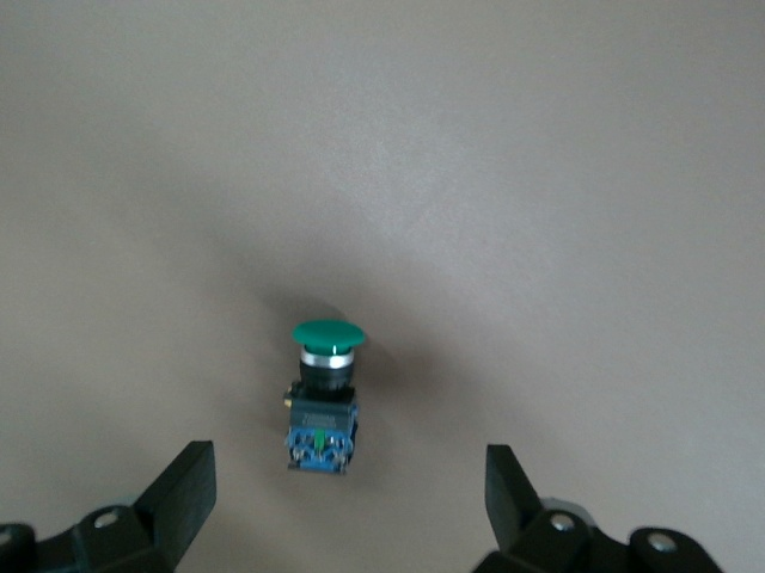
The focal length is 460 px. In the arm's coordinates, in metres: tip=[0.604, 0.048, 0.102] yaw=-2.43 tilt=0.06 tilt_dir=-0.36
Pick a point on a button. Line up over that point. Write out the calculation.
Button: at (325, 394)
Where the gripper would land: (370, 379)
Gap right in the image ≈ -0.023 m
Gap up in the image ≈ -0.002 m
Image right, in the arm's axes = (cos(yaw), sin(yaw)) = (cos(-2.43), sin(-2.43)) = (-0.757, -0.653)
Image up, in the arm's axes = (-sin(yaw), cos(yaw)) = (0.653, -0.757)
Move = gap right × image right + gap up × image up = -0.023 × (-0.757, -0.653) + (-0.002) × (0.653, -0.757) = (0.016, 0.017) m
New position = tip + move = (0.604, 0.048) + (0.016, 0.017) = (0.620, 0.065) m
Length of the move = √(0.016² + 0.017²) = 0.023 m
Lined up already (within 0.02 m)? 0.023 ≥ 0.02, so no
